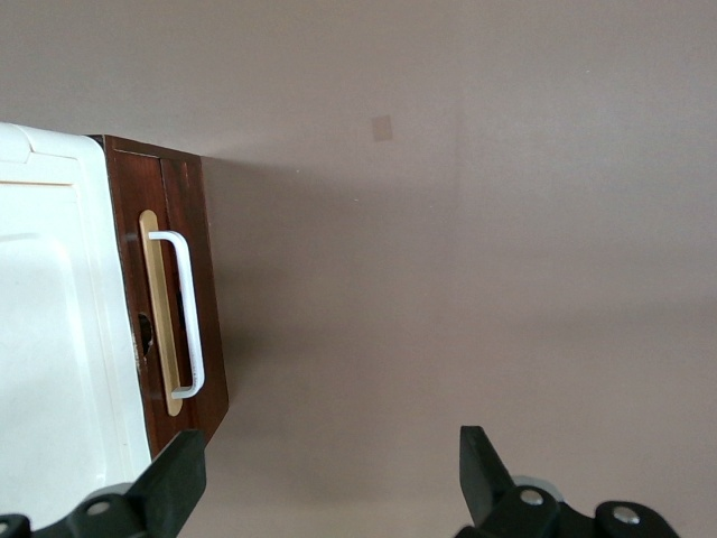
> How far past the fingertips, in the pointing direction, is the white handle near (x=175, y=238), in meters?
0.257
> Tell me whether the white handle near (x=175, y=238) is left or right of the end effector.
left
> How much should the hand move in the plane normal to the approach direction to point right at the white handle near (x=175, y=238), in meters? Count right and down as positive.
(-0.162, -0.045)
